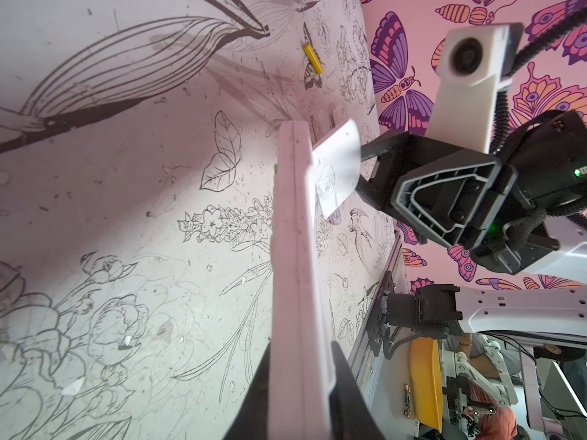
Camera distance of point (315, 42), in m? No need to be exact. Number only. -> 0.36
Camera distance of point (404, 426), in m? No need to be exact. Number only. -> 0.64
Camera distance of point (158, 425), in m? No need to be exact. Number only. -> 0.15
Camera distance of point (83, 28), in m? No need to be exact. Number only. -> 0.13
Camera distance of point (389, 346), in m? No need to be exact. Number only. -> 0.54
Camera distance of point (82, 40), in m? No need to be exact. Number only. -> 0.13
